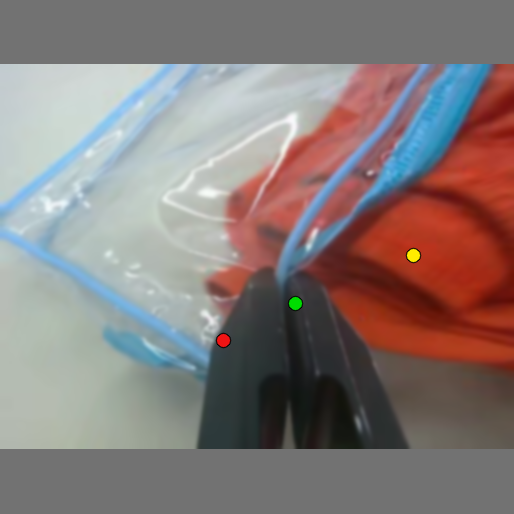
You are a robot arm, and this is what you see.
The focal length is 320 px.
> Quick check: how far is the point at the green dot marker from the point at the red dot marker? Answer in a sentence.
The distance from the point at the green dot marker to the point at the red dot marker is 1.9 centimetres.
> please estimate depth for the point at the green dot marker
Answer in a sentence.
Relative to the camera, the point at the green dot marker sits at a depth of 7.4 centimetres.
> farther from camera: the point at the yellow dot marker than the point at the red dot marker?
Yes.
